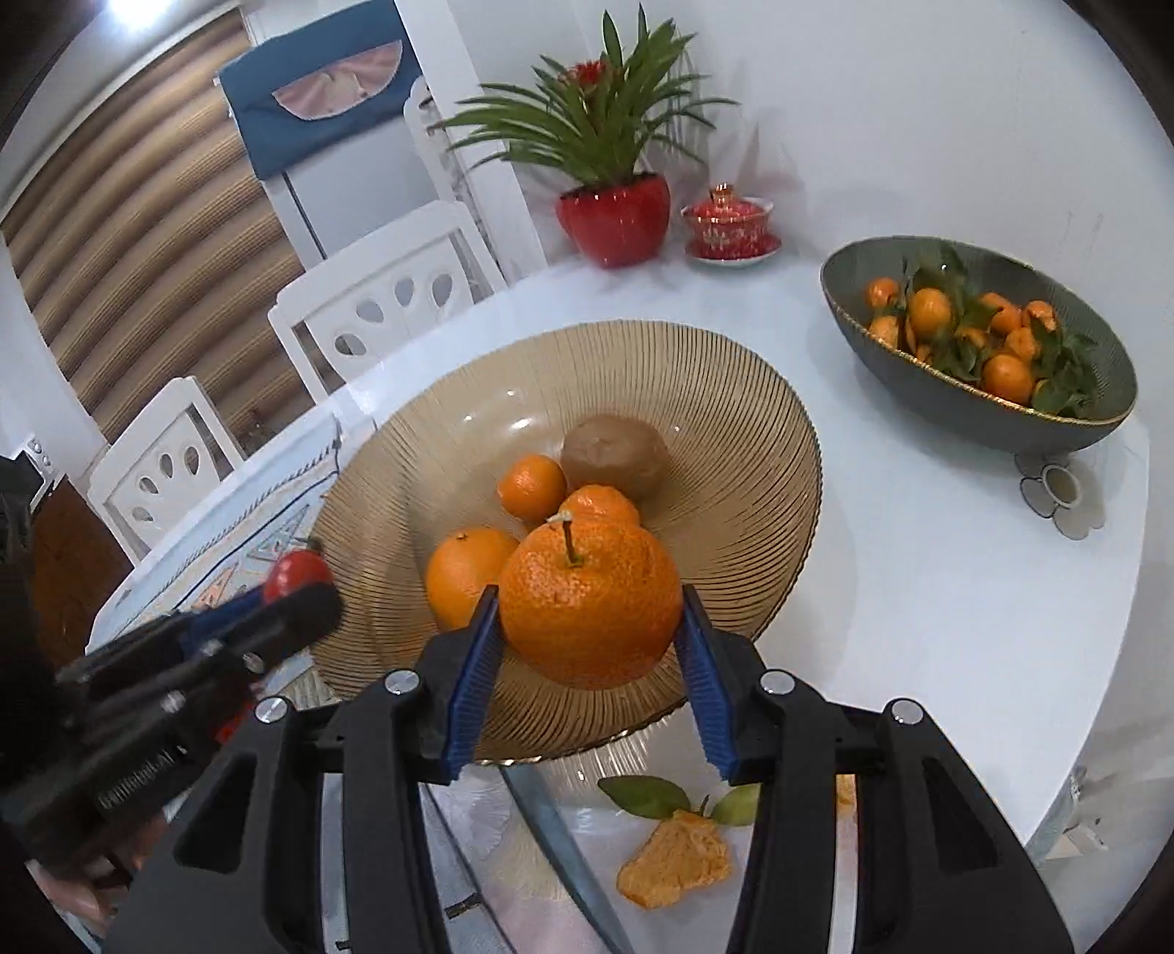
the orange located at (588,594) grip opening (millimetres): 45
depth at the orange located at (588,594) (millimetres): 98
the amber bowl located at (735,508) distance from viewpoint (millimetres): 221
